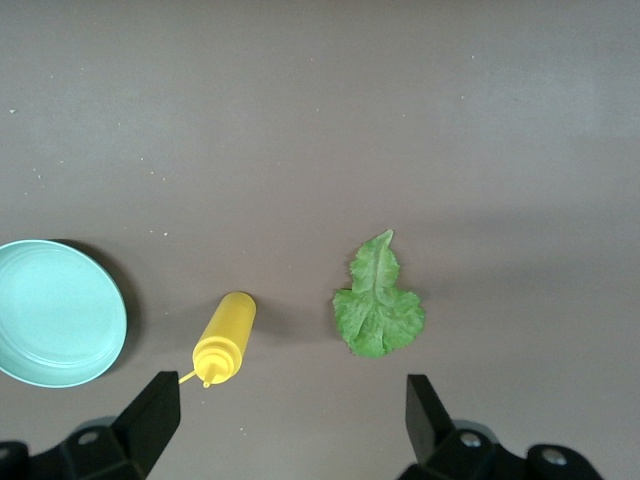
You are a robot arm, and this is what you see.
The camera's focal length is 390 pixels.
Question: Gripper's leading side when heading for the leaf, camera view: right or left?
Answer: right

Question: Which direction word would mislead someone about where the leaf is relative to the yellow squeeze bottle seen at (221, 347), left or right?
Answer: left

